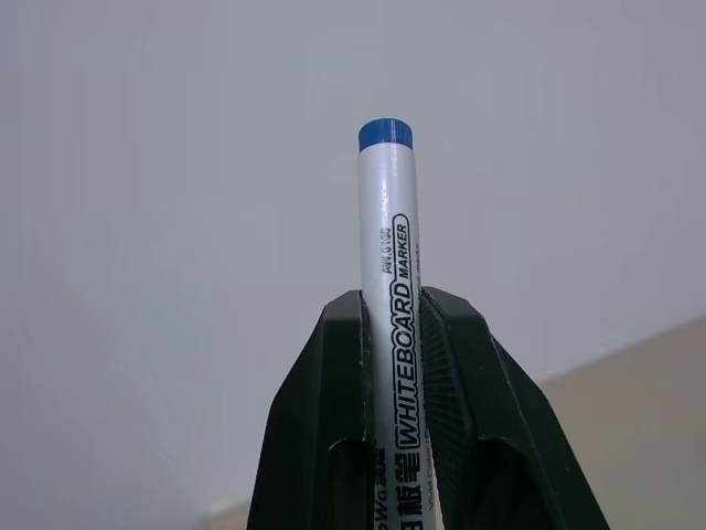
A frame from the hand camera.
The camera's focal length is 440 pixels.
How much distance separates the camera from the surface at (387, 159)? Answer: 9.8cm
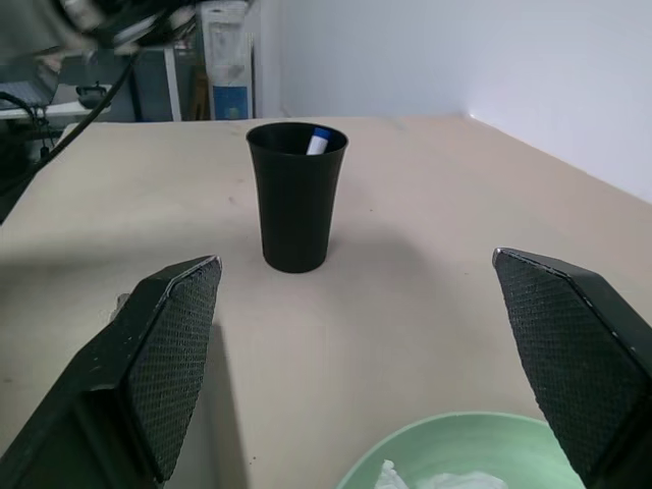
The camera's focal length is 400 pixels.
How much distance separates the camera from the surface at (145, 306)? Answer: 7.0cm
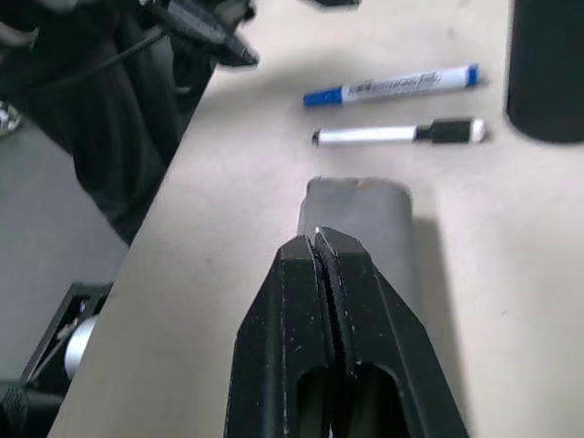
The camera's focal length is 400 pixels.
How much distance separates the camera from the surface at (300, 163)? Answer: 28.4cm
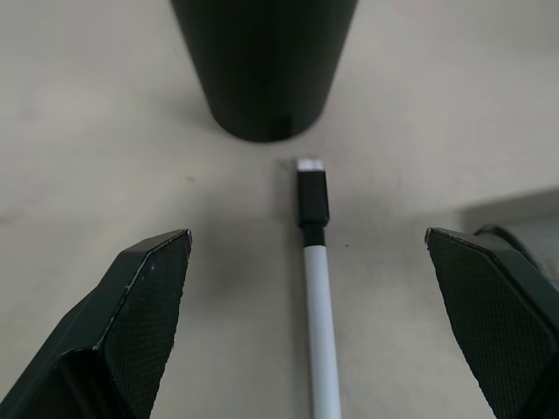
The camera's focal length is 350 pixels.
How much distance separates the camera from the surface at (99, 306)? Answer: 6.1cm
